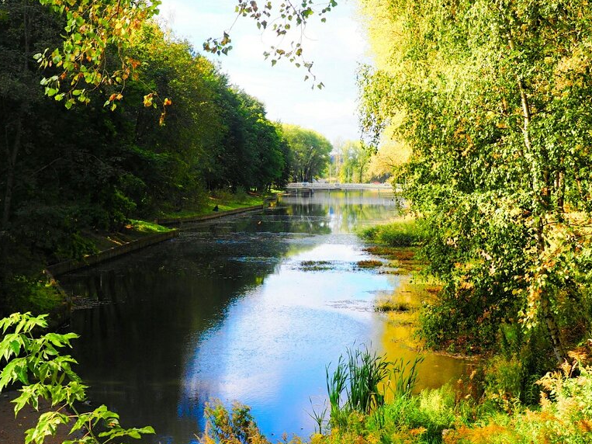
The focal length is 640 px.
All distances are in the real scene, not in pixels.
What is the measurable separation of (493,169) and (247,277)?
1577 centimetres

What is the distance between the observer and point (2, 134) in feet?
49.5

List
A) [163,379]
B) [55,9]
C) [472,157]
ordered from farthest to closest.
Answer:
[163,379] → [472,157] → [55,9]

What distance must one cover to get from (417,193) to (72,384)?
892cm

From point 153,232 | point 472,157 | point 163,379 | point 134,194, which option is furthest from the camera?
point 153,232

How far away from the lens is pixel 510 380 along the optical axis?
10026mm

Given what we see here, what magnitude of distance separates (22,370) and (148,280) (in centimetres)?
2073

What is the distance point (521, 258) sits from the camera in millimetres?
8996

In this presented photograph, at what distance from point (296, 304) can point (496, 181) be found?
1083 centimetres

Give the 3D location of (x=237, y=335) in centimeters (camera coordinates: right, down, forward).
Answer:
(-145, 283, 1591)

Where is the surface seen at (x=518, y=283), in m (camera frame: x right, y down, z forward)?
(3.17, 0.88, 9.22)

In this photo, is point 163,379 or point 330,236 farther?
point 330,236

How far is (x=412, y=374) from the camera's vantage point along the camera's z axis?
10939 millimetres

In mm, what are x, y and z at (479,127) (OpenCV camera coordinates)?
(2838, -1461, 10051)

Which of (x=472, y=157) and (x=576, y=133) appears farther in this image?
(x=472, y=157)

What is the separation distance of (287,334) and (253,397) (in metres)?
4.48

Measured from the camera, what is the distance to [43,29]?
14.3 metres

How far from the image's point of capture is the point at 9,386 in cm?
1217

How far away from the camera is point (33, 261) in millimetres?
15456

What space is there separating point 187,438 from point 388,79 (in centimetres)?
743

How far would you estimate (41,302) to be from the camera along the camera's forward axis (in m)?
16.5

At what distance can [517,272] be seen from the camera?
359 inches

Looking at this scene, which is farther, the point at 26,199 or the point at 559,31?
the point at 26,199
